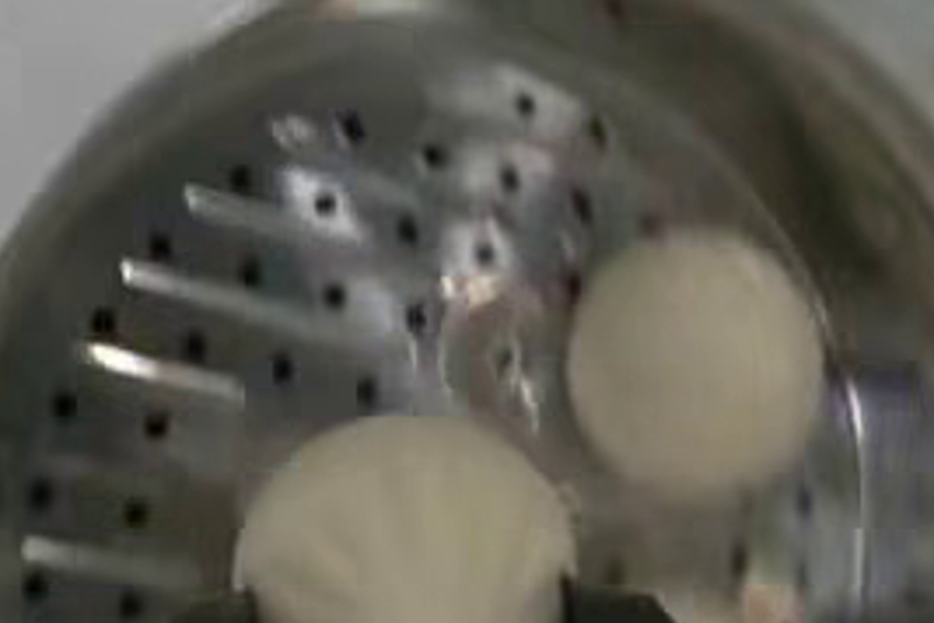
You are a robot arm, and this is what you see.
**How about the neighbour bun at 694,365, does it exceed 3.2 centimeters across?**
yes

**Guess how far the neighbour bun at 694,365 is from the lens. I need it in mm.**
about 323 millimeters

